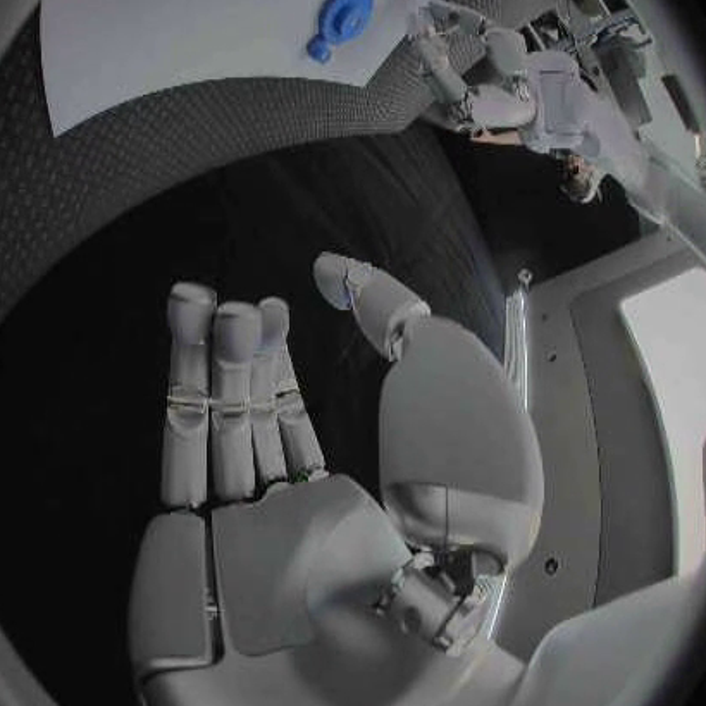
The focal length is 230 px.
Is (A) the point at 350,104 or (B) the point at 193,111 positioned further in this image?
(A) the point at 350,104

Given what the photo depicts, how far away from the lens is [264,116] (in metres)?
0.204

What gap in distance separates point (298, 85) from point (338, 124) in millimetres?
179

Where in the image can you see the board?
[164, 9]

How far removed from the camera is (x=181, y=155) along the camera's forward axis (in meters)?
0.157

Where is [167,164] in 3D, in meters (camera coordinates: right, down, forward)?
(-0.181, -0.152, 0.151)

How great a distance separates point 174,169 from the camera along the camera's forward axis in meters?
0.164

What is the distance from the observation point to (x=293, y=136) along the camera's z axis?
0.942 feet

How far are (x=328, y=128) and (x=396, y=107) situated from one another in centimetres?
23.6

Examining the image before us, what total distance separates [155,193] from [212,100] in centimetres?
10.5

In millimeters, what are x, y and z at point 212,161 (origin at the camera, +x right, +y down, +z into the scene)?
(-163, -183, 202)

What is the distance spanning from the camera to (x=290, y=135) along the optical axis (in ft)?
0.913

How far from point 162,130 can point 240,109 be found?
8.6 cm

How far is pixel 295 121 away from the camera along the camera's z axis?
0.256 m

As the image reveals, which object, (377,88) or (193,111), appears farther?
(377,88)

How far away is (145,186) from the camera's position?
0.480ft

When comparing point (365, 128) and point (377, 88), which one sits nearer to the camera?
point (377, 88)

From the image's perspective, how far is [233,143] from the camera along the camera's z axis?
20.5cm
